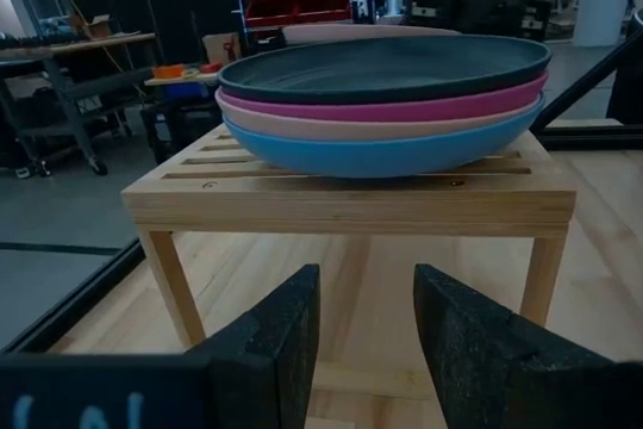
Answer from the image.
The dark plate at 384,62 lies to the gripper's right.
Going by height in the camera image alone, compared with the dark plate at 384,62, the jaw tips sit lower.
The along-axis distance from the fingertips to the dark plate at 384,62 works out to 20.9 centimetres.
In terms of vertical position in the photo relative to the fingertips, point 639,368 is further down.
